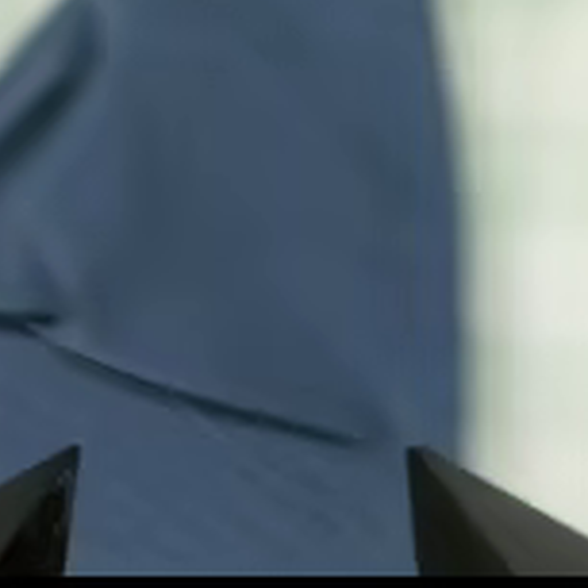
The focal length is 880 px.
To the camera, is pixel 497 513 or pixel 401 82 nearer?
pixel 497 513

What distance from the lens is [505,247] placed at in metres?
0.323

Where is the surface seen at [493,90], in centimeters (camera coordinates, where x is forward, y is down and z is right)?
(31.2, -7.1, 6.9)

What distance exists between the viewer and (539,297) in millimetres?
321

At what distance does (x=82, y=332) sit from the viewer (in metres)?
0.399

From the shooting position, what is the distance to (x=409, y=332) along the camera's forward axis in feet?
1.137

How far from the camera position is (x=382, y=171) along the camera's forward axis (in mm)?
338

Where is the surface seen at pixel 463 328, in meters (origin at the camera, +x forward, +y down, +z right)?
(0.336, 0.013, 0.063)

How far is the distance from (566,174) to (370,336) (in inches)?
3.77

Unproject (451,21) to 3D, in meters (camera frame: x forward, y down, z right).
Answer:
(0.313, -0.095, 0.055)

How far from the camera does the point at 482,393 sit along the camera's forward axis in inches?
13.26

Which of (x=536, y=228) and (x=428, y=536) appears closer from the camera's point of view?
(x=428, y=536)

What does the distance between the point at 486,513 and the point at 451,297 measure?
18.3 centimetres

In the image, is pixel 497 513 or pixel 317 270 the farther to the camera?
pixel 317 270

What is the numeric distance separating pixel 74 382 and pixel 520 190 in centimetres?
22.3

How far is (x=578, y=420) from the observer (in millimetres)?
326

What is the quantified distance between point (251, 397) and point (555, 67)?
6.92 inches

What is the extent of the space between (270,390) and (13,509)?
0.223m

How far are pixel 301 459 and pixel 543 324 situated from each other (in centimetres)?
11.6

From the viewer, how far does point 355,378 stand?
356 mm

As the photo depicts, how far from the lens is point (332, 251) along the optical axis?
13.92 inches
